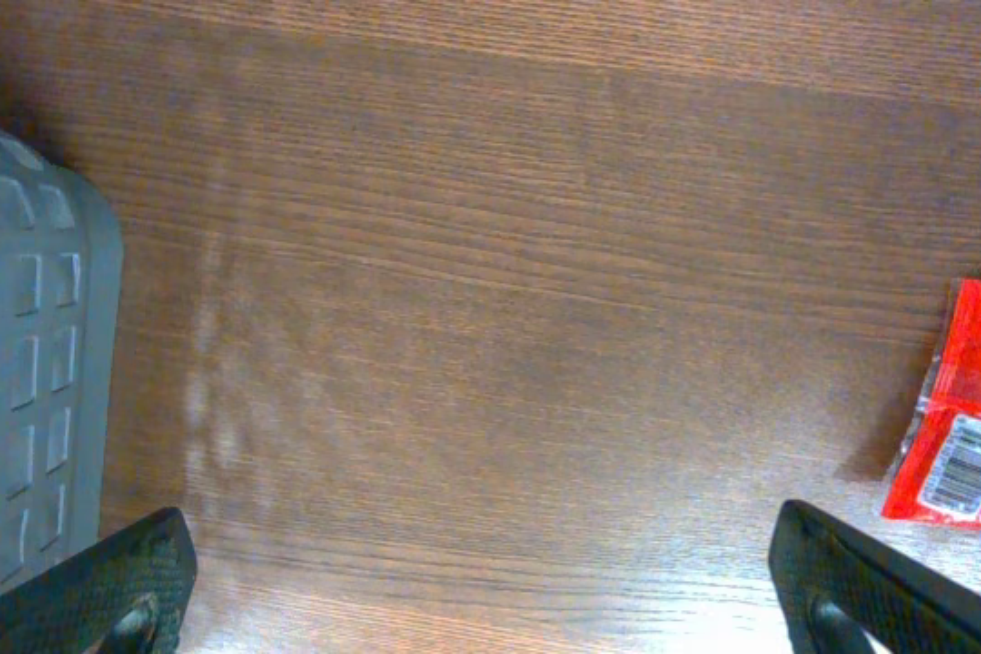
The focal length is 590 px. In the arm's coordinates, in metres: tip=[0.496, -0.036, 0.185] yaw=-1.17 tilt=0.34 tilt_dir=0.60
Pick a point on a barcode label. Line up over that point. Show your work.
Barcode label: pixel (980, 444)
Spot straight below the gripper: (512, 348)
Gap right in the picture ≈ 0.208 m
Gap up in the picture ≈ -0.036 m
Picture right, in the arm's axes = (cos(yaw), sin(yaw)) = (cos(-1.17), sin(-1.17)) = (0.390, -0.921)
Picture up, in the arm's axes = (-sin(yaw), cos(yaw)) = (0.921, 0.390)
Move = gap right × picture right + gap up × picture up = 0.208 × (0.390, -0.921) + (-0.036) × (0.921, 0.390) = (0.048, -0.206) m
New position = tip + move = (0.496, -0.036) + (0.048, -0.206) = (0.544, -0.242) m
Length of the move = √(0.048² + (-0.206)²) = 0.212 m
Lined up to begin with (within 0.02 m)? 0.212 ≥ 0.02, so no
